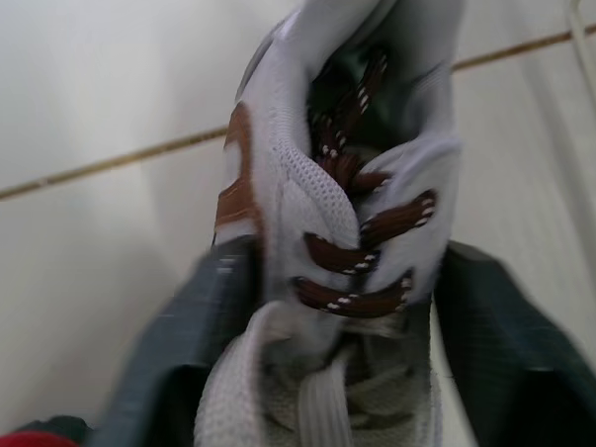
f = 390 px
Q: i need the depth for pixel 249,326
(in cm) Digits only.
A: 6.8
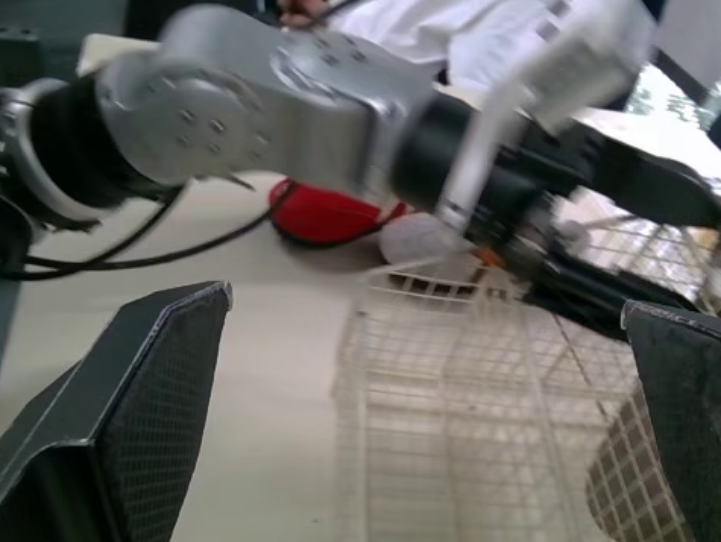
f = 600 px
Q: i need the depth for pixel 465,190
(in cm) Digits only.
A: 21.6
